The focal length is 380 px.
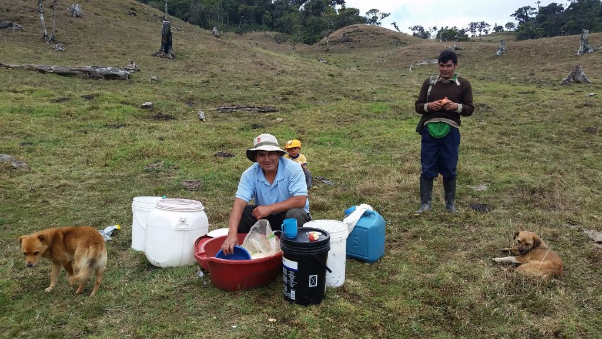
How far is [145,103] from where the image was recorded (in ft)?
43.4

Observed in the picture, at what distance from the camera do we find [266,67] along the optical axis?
22484mm

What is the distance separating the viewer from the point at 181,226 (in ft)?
12.0

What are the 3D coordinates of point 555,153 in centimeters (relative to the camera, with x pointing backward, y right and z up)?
(-877, 583, 36)

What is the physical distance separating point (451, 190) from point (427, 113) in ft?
3.74

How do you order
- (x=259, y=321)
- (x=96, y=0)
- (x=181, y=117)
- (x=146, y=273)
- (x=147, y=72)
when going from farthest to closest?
(x=96, y=0) → (x=147, y=72) → (x=181, y=117) → (x=146, y=273) → (x=259, y=321)

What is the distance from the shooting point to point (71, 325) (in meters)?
2.86

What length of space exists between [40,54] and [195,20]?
43.7 m

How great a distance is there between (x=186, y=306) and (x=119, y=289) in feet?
2.33

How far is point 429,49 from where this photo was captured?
36.1 m

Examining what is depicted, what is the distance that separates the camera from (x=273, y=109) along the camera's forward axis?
1412 centimetres

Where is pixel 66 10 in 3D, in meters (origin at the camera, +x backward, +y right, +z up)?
(-30.81, -18.94, 12.82)

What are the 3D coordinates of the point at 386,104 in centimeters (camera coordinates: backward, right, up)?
(-1471, 329, 250)

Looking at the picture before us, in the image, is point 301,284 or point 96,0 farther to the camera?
point 96,0

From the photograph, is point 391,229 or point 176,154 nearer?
point 391,229

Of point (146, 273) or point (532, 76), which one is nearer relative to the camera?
point (146, 273)

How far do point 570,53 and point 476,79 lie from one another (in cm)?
1005

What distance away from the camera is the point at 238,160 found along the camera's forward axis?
8359 millimetres

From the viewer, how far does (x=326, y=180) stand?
7.27 meters

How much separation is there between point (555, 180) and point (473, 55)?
30.1 metres

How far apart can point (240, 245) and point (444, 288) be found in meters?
1.90

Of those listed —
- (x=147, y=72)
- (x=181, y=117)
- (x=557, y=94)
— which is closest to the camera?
(x=181, y=117)

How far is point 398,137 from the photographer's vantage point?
10484 mm
